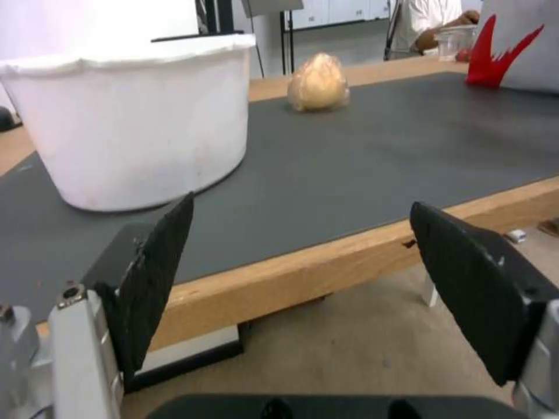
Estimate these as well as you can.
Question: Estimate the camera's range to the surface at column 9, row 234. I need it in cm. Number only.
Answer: 24.1

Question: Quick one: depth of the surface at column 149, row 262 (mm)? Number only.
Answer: 95

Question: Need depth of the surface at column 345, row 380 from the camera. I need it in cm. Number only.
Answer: 99.1

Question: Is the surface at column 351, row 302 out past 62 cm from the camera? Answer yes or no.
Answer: yes

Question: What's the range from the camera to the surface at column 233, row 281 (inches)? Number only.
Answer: 7.4

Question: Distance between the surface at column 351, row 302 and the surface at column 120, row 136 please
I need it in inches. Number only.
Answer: 46.0

